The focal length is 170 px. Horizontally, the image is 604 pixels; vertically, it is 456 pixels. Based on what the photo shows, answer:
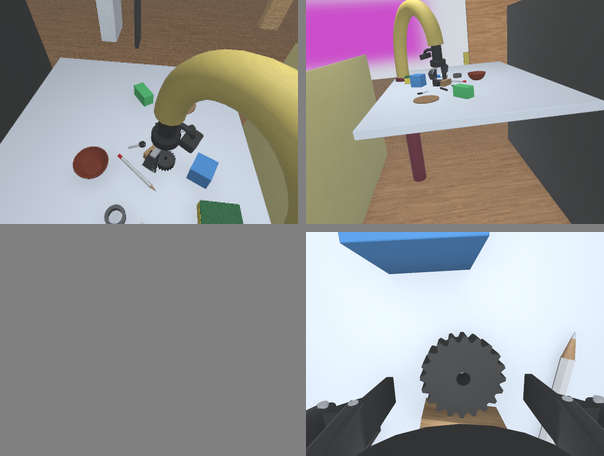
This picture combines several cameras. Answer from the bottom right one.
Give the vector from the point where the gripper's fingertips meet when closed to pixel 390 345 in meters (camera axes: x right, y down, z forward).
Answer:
(-0.051, -0.031, 0.003)

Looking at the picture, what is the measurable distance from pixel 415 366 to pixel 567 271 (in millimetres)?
130

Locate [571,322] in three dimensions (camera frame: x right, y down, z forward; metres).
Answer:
(0.088, -0.016, 0.129)

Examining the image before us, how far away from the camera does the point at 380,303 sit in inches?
4.72

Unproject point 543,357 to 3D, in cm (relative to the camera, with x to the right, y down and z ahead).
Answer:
(6.9, 1.0, 13.3)

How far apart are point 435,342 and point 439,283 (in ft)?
0.138

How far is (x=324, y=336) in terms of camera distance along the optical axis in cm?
12.2

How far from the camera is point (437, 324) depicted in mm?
124

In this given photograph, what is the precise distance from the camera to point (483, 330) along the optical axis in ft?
0.417

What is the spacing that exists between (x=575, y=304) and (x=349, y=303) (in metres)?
0.163

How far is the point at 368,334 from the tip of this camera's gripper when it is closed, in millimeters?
76

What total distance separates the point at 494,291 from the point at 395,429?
133 mm

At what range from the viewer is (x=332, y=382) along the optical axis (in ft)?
0.424

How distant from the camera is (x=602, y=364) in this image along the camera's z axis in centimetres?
13.7

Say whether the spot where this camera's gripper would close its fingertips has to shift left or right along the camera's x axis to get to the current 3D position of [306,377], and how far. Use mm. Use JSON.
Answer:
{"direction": "left", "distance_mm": 114}

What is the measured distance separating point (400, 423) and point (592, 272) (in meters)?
0.185

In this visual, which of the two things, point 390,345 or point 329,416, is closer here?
point 329,416

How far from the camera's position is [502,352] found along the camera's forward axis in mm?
131

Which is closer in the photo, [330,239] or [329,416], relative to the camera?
[329,416]

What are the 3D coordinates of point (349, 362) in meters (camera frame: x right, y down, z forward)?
(-0.078, 0.014, 0.127)

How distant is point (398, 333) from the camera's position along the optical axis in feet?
0.408

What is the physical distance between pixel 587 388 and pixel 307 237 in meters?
0.232

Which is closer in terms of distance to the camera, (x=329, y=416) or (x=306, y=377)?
(x=329, y=416)

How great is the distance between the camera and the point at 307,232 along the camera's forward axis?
10.9cm
